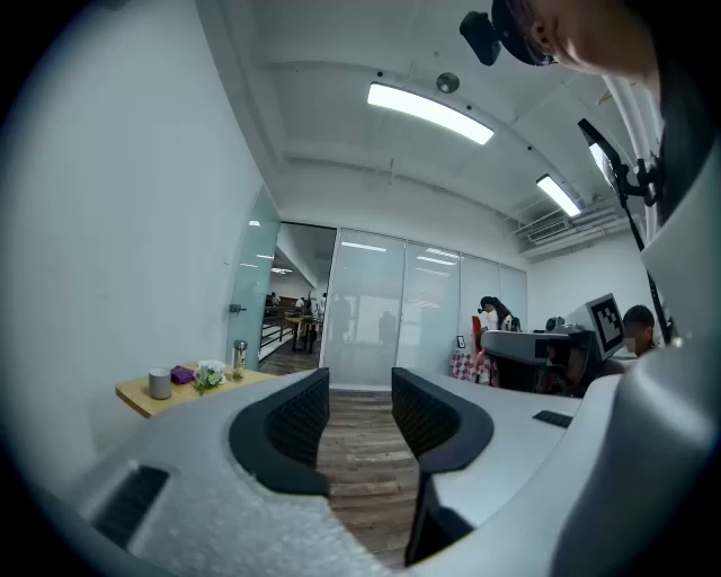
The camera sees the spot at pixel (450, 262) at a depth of 2.76 meters.
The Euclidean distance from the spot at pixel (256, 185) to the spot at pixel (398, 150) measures 2.05 meters.
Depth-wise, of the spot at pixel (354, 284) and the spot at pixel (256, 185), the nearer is the spot at pixel (256, 185).
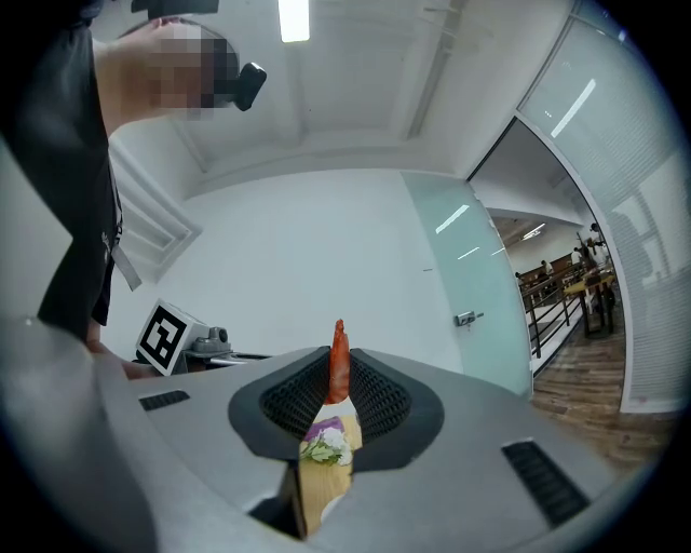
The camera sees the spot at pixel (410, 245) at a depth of 1.19 meters.
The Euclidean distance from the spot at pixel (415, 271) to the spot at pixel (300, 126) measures 2.11 meters.
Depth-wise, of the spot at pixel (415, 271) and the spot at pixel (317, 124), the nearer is the spot at pixel (415, 271).
